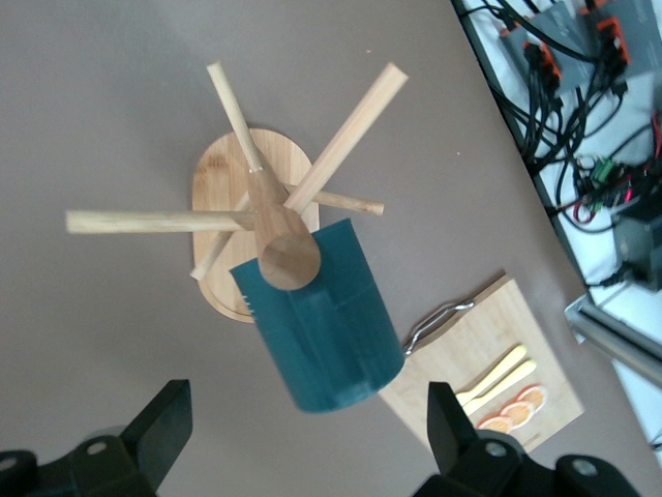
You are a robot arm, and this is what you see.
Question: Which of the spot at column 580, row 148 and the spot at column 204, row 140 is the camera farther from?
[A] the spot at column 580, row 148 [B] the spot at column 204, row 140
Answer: [A] the spot at column 580, row 148

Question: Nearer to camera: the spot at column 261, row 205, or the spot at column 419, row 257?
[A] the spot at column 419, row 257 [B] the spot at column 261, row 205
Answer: [B] the spot at column 261, row 205

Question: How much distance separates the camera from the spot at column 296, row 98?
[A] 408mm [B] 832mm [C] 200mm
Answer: [A] 408mm

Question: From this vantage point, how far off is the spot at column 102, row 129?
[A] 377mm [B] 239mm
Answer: [A] 377mm

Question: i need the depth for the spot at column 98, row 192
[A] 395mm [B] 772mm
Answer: [A] 395mm

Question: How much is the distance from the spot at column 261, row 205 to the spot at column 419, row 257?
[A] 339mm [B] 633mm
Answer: [A] 339mm

